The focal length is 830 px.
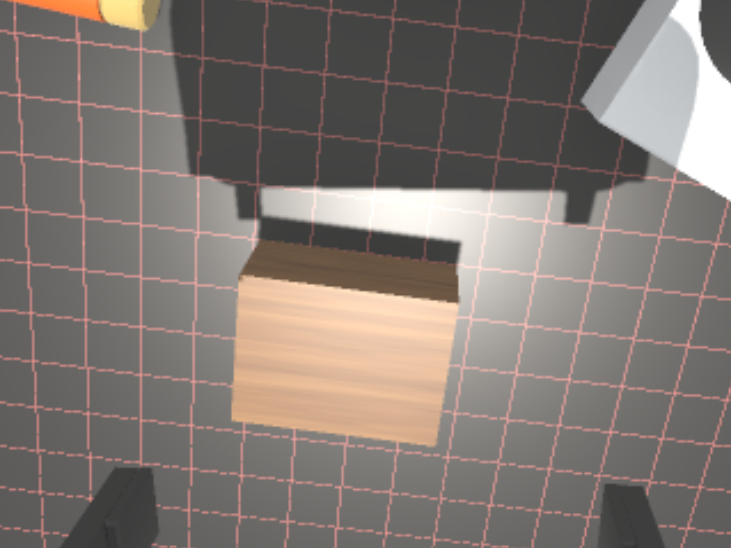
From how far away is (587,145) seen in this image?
0.22 m

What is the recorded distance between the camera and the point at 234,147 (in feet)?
0.74

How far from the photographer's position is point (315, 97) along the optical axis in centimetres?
22.0

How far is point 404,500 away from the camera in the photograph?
266 mm

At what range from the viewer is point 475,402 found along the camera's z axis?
250 millimetres

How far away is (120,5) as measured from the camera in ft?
0.66

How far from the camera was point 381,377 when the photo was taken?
0.22m

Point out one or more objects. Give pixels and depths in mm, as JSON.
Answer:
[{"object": "block", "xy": [342, 342], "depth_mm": 217}]

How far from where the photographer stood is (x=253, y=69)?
0.22m

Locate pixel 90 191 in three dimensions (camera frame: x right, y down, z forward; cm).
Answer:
(-7.6, -2.3, 23.5)
